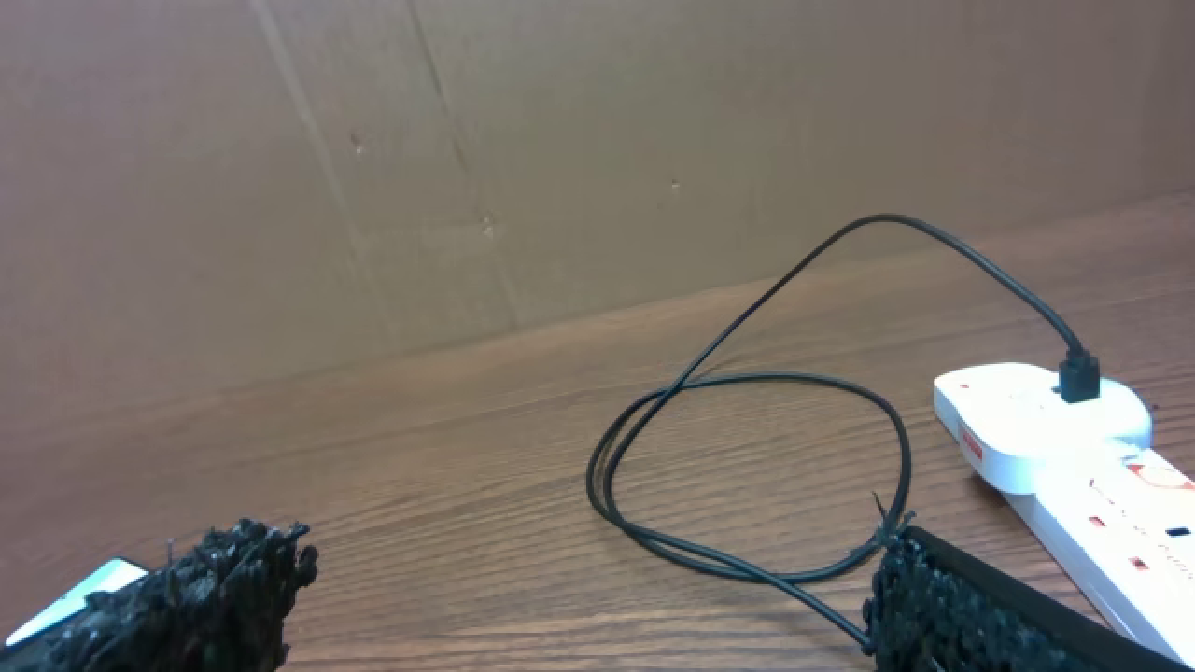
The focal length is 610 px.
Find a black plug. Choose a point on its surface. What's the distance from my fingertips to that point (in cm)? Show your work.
Where the fingertips would meet: pixel (590, 556), depth ≈ 9.5 cm
Black plug: pixel (1080, 366), depth ≈ 26.2 cm
Ahead = object depth − fingertip depth = 26.2 − 9.5 = 16.7 cm
Right of the fingertips ≈ 21.3 cm
Down from the fingertips ≈ -2.0 cm
Straight-line distance = √(ahead² + right² + down²) = √(16.7² + 21.3² + (-2.0)²) = 27.1 cm
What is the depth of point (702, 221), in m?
0.601
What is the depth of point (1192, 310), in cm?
39.5
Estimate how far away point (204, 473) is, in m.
0.556
